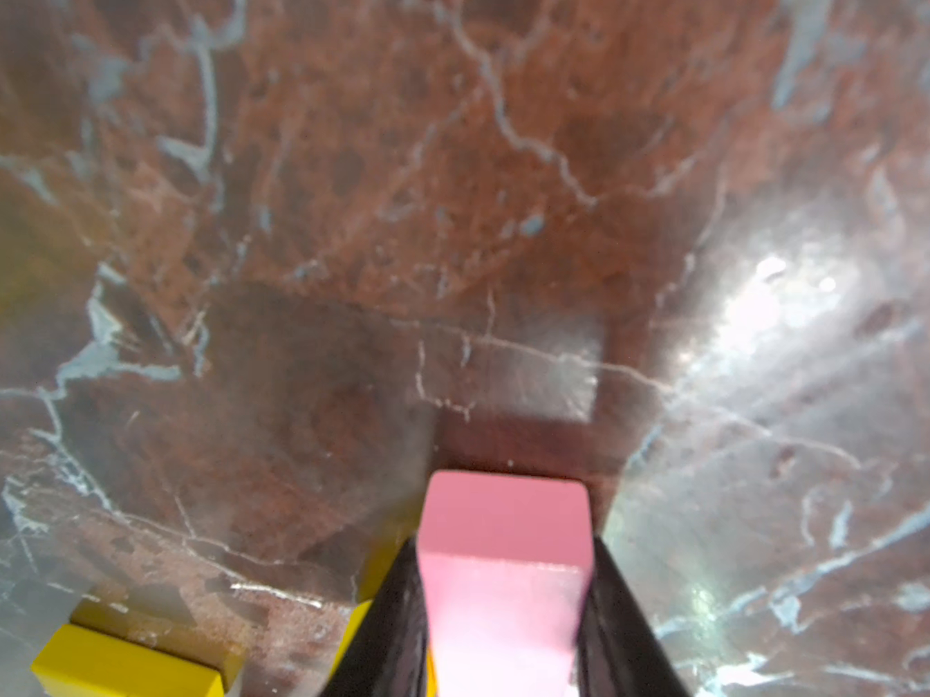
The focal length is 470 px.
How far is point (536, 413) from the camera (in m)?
0.080
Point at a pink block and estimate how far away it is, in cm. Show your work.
Position in the image: (507, 527)
Opposite edges: (423, 587), (587, 587)
Size in the image = 587 - 423 = 164 px
Real size ≈ 2.8 cm
Depth = focal length × real size / size in the image = 470 × 2.8 / 164 = 8.0 cm
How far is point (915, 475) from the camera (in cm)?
7.4
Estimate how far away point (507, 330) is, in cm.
7.2
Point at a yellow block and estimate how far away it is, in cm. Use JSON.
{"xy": [88, 666], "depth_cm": 16.3}
